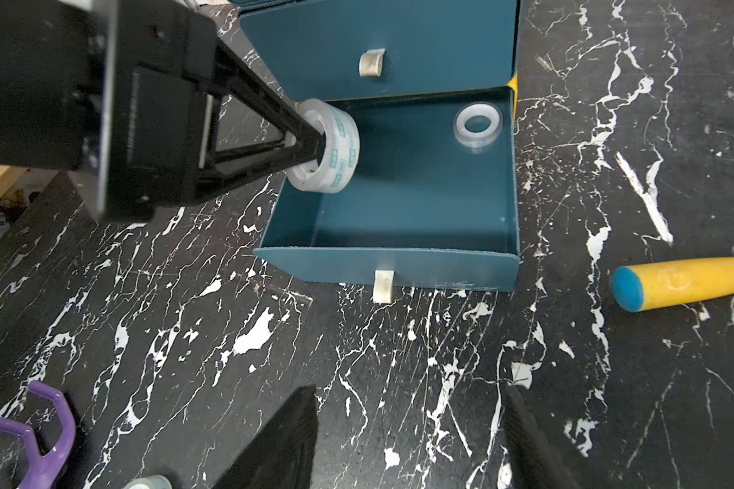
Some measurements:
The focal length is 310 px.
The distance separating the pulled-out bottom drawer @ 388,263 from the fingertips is 12.3 centimetres.
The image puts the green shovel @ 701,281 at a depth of 18.3 centimetres.
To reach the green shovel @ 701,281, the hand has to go right.
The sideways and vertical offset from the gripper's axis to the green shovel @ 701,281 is 17.0 centimetres right and 2.2 centimetres down.
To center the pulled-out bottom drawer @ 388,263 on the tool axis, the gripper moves 1.7 centimetres left and 3.0 centimetres down.
